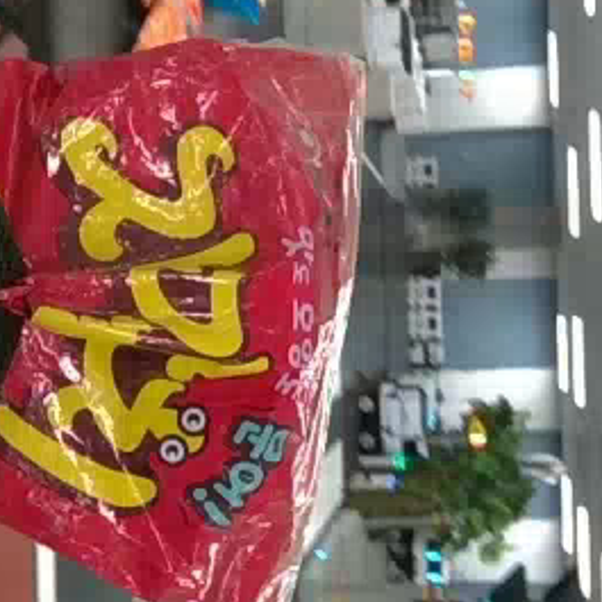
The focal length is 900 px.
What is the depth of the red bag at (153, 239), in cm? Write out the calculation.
True span ~ 12.9 cm
Edge pixels: (113, 580), (177, 46)
Span in pixels = sqrt((177 - 113)**2 + (580 - 46)**2) = 538 px
Depth = focal length * true span / span in pixels = 900 * 12.9 / 538 = 21.6 cm
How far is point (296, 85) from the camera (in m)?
0.213
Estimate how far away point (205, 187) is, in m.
0.210
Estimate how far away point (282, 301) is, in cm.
21.2
